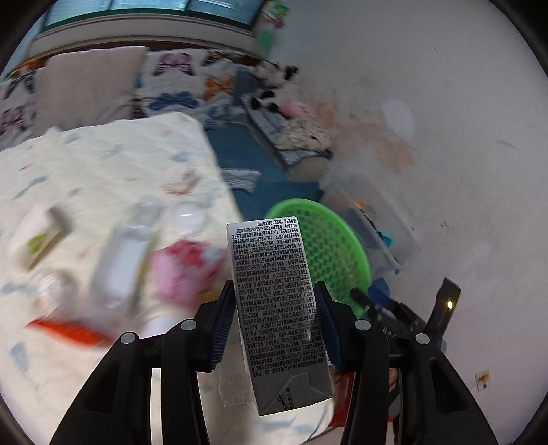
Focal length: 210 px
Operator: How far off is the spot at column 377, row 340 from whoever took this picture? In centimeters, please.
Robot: 6.4 centimetres.
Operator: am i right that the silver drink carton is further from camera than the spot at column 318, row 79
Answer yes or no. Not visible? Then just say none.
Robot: No.
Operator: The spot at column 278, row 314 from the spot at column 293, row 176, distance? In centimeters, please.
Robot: 101.5 centimetres.
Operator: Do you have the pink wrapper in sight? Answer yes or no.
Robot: Yes.
